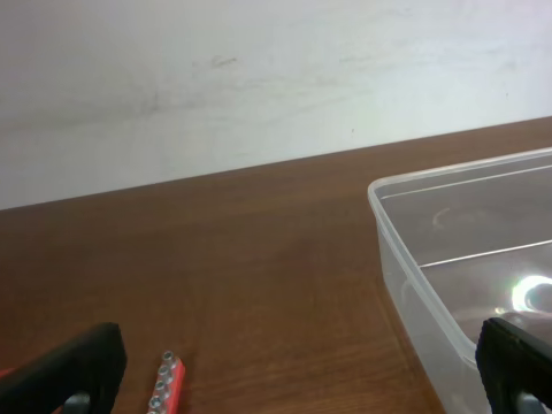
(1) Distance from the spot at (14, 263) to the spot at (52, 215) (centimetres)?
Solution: about 12.5 cm
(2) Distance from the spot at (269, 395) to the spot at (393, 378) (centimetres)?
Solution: about 9.0 cm
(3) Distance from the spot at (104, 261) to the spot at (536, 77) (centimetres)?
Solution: about 70.8 cm
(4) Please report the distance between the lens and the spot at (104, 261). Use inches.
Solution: about 18.2 in
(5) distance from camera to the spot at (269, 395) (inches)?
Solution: about 10.6 in
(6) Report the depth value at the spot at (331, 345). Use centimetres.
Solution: about 29.5 cm
